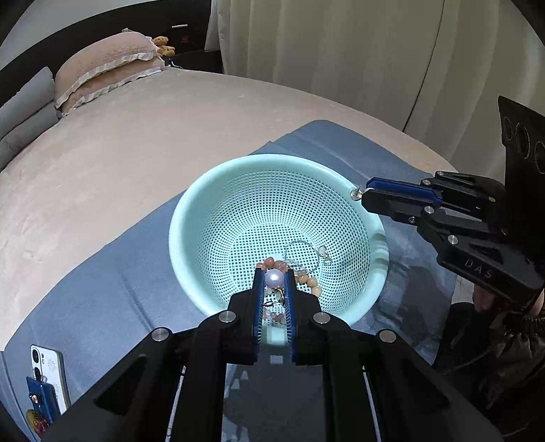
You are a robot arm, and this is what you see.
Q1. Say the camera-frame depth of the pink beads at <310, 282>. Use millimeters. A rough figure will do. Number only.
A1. 231

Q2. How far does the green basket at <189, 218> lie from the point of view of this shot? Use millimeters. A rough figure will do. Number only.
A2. 192

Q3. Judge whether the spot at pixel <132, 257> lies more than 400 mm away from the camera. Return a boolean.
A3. False

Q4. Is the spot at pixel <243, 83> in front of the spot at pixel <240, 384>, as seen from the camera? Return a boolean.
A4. False

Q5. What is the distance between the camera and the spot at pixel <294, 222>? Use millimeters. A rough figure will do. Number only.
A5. 292

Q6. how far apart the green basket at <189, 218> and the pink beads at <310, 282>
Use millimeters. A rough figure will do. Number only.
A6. 144

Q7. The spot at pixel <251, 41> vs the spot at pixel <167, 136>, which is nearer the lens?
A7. spot at pixel <167, 136>

